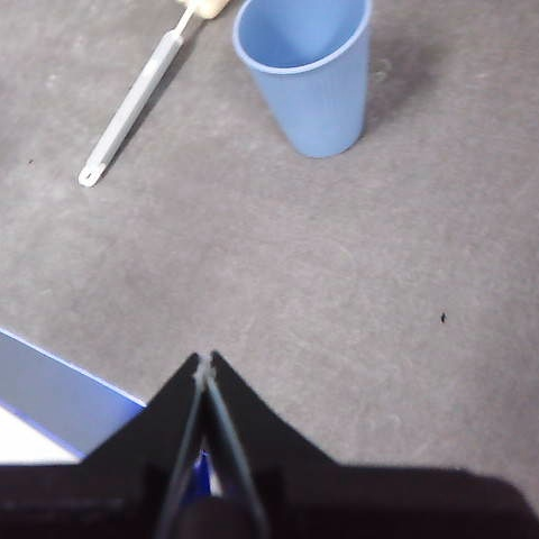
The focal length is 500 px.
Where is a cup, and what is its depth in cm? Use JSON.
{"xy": [302, 49], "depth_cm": 35.6}
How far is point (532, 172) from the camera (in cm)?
32.5
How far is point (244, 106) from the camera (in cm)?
42.8
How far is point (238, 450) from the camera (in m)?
0.084
